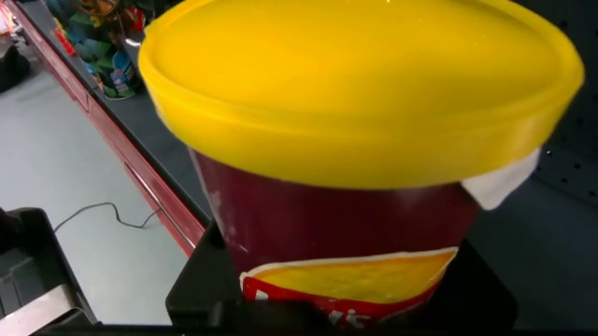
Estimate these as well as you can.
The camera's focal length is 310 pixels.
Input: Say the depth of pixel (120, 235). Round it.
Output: 1.4 m.
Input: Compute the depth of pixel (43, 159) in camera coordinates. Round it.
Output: 1.7 m.
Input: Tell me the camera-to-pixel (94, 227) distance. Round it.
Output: 1.4 m.
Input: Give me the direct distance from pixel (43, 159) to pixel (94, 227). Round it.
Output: 0.7 m.
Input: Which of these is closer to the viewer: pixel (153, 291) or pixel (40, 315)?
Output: Pixel (40, 315).
